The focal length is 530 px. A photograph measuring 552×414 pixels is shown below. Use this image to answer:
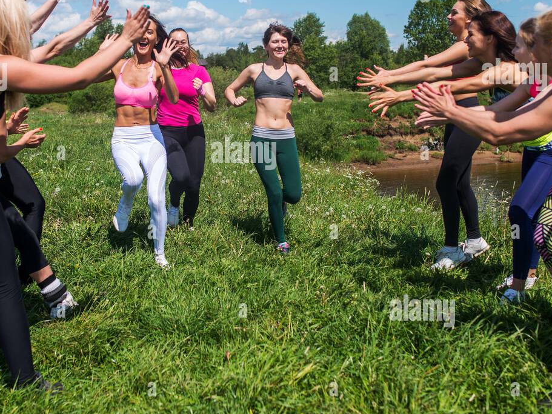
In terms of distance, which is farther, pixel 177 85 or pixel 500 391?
pixel 177 85

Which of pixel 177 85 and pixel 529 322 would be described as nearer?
pixel 529 322

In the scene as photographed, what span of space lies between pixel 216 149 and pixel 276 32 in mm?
8814

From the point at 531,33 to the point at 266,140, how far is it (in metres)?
2.86

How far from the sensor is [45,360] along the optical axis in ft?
11.4

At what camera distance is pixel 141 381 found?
10.9ft

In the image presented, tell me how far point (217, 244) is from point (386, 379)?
2748mm

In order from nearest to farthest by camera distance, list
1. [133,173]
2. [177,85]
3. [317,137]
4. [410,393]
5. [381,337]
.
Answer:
[410,393], [381,337], [133,173], [177,85], [317,137]

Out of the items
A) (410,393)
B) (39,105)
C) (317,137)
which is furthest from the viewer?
(39,105)

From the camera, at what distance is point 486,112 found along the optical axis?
12.0 feet

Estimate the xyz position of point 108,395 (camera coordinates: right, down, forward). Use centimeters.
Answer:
(-100, 112, 316)

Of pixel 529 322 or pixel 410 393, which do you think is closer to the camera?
pixel 410 393

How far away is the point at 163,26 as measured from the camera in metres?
5.83

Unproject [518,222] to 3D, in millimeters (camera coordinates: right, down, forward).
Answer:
(1975, 124, 4477)

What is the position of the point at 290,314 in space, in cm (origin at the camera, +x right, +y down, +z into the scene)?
(11, 82, 412)

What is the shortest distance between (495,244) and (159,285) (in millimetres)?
3768

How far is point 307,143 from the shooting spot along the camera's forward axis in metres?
20.5

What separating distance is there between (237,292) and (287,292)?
16.8 inches

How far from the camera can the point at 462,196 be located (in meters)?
5.52

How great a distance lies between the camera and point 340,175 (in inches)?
501

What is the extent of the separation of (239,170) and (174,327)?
747 centimetres

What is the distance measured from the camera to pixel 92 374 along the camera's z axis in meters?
3.40

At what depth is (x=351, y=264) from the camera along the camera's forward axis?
5248 millimetres
